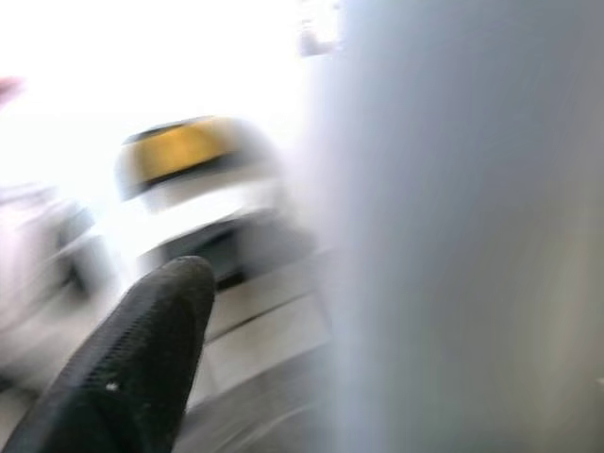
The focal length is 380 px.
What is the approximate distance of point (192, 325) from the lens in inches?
3.17

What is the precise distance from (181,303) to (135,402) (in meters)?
0.02

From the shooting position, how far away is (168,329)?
0.07 m

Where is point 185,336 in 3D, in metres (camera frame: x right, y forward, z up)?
(-0.024, 0.078, -0.023)

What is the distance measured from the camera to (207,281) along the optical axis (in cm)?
9.2

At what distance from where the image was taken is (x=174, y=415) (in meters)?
0.07

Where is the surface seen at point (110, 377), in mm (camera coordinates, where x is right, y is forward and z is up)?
(-31, 61, -25)

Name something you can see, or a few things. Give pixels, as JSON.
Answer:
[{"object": "leg", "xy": [461, 236]}]

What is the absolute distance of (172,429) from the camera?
0.07 metres

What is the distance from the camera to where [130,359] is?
64 mm

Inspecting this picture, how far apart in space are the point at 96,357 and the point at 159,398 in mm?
13

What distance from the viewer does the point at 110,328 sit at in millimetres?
68

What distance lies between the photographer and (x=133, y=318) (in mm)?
70
